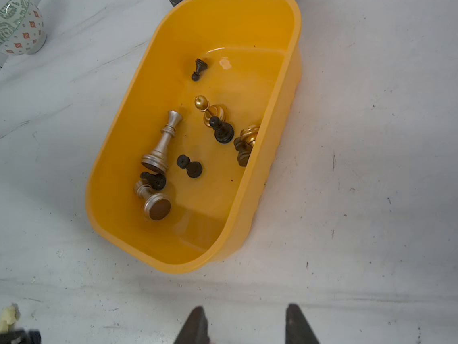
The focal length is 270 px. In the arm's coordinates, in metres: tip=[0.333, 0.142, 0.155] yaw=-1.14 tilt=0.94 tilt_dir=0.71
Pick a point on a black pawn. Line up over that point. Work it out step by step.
Black pawn: pixel (223, 129)
Going straight down, the gripper lands at: (305, 309)
Error right in the picture ≈ -0.069 m
Error up in the picture ≈ 0.155 m
Picture right, in the arm's axes = (cos(yaw), sin(yaw)) = (cos(-1.14), sin(-1.14)) = (0.418, -0.909)
Picture up, in the arm's axes = (-sin(yaw), cos(yaw)) = (0.909, 0.418)
Move = error right × picture right + error up × picture up = -0.069 × (0.418, -0.909) + 0.155 × (0.909, 0.418) = (0.112, 0.128) m
Target = tip + move = (0.333, 0.142) + (0.112, 0.128) = (0.445, 0.270) m
Length of the move = √(0.112² + 0.128²) = 0.170 m
Lined up before moving (within 0.02 m)? 0.170 ≥ 0.02, so no
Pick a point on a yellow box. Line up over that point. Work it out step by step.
Yellow box: pixel (239, 28)
Going straight down, the gripper lands at: (305, 309)
Error right in the picture ≈ -0.045 m
Error up in the picture ≈ 0.257 m
Picture right, in the arm's axes = (cos(yaw), sin(yaw)) = (cos(-1.14), sin(-1.14)) = (0.418, -0.909)
Picture up, in the arm's axes = (-sin(yaw), cos(yaw)) = (0.909, 0.418)
Move = error right × picture right + error up × picture up = -0.045 × (0.418, -0.909) + 0.257 × (0.909, 0.418) = (0.215, 0.148) m
Target = tip + move = (0.333, 0.142) + (0.215, 0.148) = (0.548, 0.290) m
Length of the move = √(0.215² + 0.148²) = 0.261 m
Lined up before moving (within 0.02 m)? 0.261 ≥ 0.02, so no
